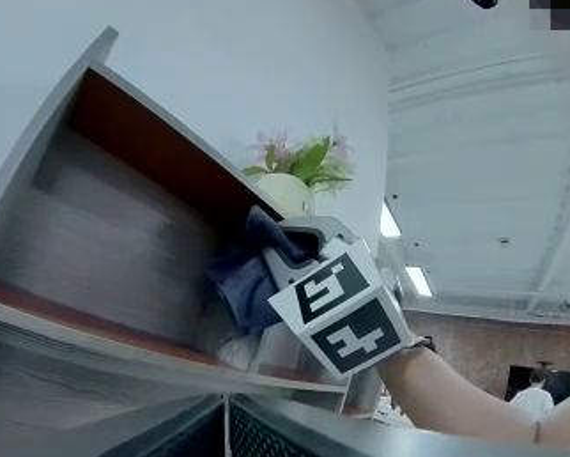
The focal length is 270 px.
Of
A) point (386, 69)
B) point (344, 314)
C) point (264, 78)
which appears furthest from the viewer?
point (386, 69)

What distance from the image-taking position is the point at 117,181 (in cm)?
30.6

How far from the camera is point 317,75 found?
0.757 meters

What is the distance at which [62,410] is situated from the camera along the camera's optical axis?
0.678ft

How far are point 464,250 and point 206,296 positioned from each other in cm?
390.7

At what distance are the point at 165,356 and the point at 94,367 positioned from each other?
0.448 feet

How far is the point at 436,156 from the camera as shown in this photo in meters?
2.265

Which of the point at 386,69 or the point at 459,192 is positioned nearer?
the point at 386,69

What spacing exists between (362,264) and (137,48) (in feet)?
1.428

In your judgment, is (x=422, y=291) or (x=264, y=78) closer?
(x=264, y=78)

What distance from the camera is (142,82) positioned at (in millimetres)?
343

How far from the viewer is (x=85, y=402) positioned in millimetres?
230

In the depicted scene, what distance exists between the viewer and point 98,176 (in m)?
0.285

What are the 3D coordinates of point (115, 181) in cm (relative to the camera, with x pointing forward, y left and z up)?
(30.4, 21.6, 6.7)

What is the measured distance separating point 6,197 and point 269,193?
1.072 ft

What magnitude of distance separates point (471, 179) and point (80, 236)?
2.942 m

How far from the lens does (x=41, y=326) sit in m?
0.132

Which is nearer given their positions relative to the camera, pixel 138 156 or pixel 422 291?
pixel 138 156

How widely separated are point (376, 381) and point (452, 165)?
2263 millimetres

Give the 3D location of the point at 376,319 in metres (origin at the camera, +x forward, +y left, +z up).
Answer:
(0.171, -0.062, -0.059)

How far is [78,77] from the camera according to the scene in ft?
0.547

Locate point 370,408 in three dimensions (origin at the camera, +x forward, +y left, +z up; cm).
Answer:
(64.6, -25.8, -48.4)

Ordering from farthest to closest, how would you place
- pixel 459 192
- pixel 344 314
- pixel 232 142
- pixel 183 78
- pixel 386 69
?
1. pixel 459 192
2. pixel 386 69
3. pixel 232 142
4. pixel 183 78
5. pixel 344 314
